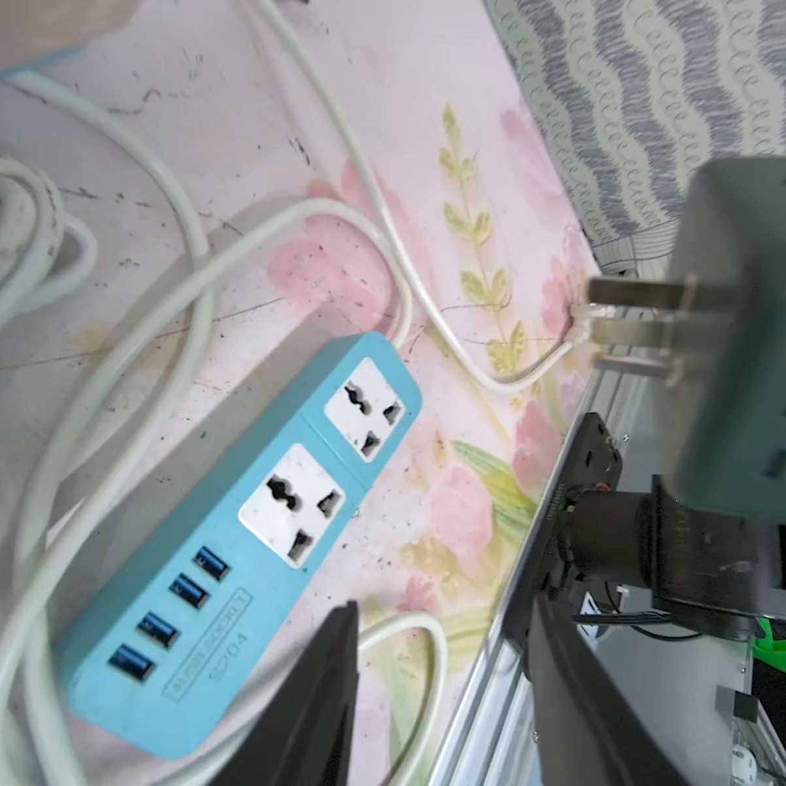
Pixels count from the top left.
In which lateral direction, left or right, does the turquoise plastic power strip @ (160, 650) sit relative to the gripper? That's left.
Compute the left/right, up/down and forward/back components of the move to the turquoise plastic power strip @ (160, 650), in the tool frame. Move the gripper 9.0 cm left, 4.5 cm down and 2.6 cm forward.
